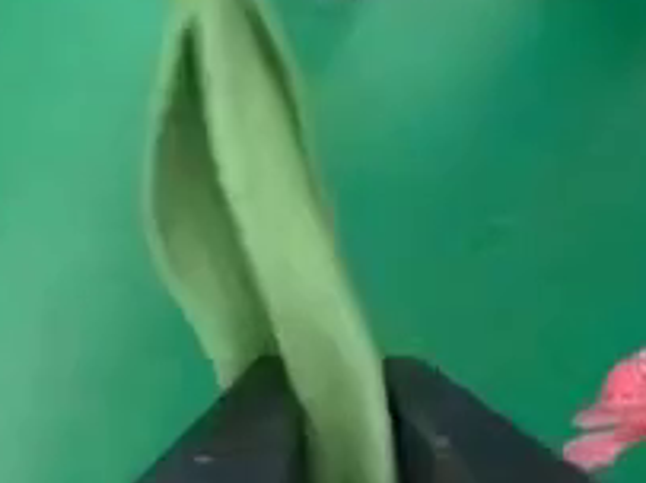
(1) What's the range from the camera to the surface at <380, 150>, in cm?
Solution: I'd say 52.5 cm.
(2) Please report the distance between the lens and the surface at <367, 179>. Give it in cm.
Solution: 51.7 cm or so.
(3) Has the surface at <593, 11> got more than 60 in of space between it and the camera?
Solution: nope
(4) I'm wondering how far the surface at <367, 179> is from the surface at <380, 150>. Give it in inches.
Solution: Around 0.7 in, point to point.
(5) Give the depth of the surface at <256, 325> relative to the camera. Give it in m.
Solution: Estimated at 0.106 m.
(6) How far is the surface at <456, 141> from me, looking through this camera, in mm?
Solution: Estimated at 538 mm.
